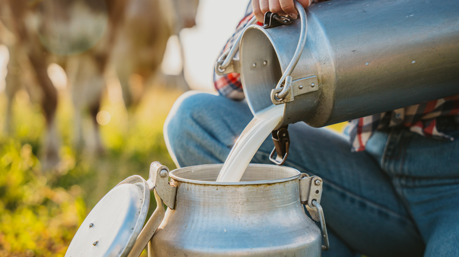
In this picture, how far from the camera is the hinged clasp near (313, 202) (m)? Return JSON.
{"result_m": 0.825}
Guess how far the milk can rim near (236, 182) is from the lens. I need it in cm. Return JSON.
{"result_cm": 77.1}
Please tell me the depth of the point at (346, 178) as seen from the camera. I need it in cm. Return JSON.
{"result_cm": 102.9}
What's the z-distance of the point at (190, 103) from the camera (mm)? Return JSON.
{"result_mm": 1086}
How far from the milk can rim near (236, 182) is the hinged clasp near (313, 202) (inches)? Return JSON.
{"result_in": 5.0}
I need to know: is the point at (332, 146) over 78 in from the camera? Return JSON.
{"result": false}
